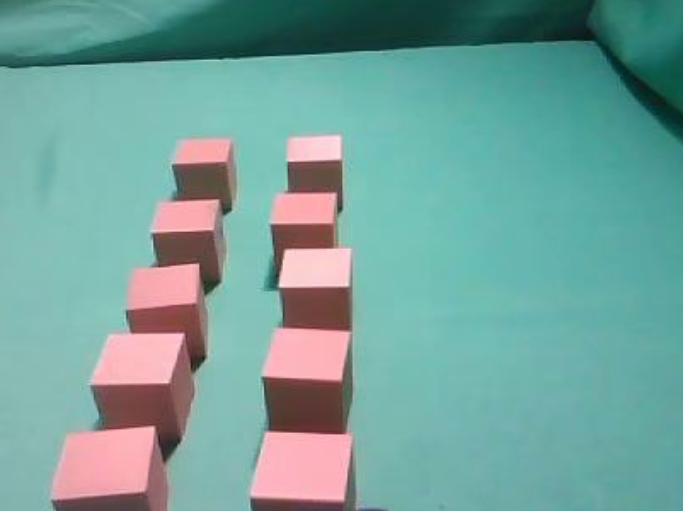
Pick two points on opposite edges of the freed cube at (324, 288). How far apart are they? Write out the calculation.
Physical span: about 3.0 cm
Endpoints: (280, 288), (351, 288)
Span in pixels = 351 - 280 = 71 px
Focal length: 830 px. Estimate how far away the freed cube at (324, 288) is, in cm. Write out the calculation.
Depth = focal length * physical span / span in pixels = 830 * 3.0 / 71 = 35.1 cm
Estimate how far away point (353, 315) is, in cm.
37.8
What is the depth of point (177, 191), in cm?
45.6
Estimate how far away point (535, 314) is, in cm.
37.2
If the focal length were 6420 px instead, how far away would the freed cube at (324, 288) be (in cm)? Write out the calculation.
Depth = focal length * physical span / span in pixels = 6420 * 3.0 / 71 = 271.3 cm
